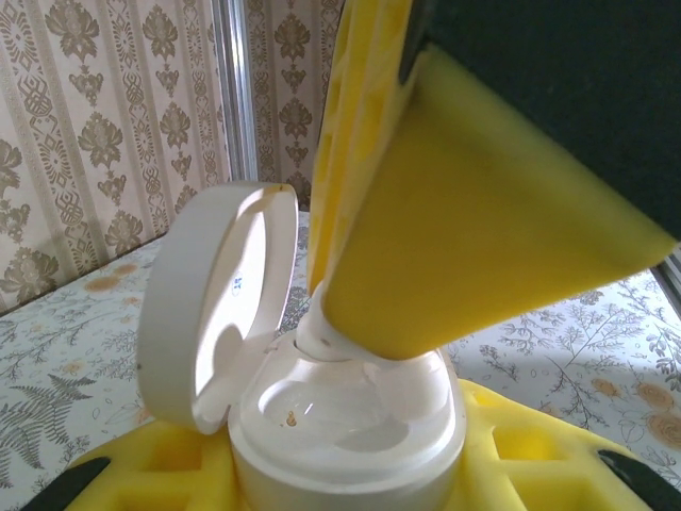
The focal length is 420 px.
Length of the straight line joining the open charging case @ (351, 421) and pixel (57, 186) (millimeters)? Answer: 585 mm
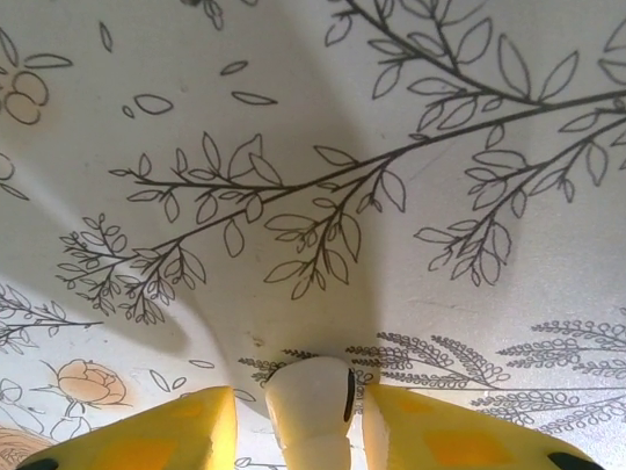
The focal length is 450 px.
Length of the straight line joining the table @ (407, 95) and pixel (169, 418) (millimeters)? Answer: 63 mm
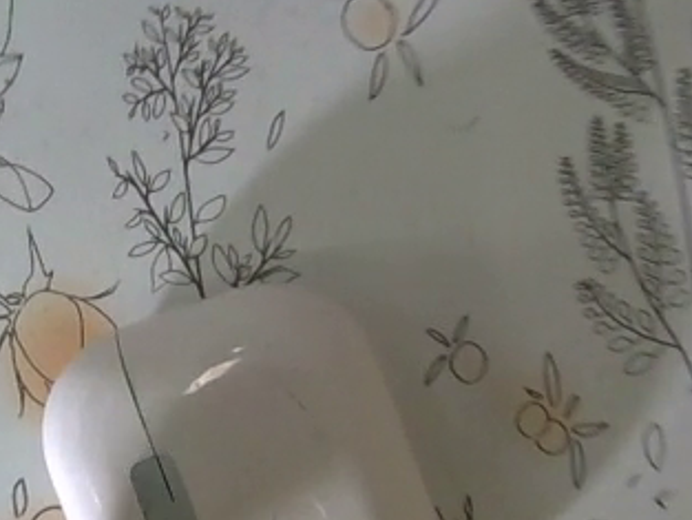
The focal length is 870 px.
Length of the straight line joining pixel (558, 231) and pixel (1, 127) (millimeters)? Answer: 83 mm
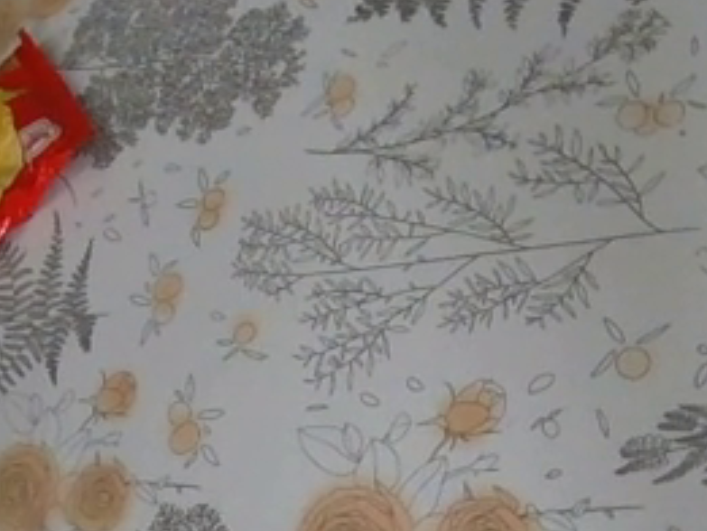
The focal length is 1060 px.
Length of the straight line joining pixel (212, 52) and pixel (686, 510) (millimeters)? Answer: 254 mm
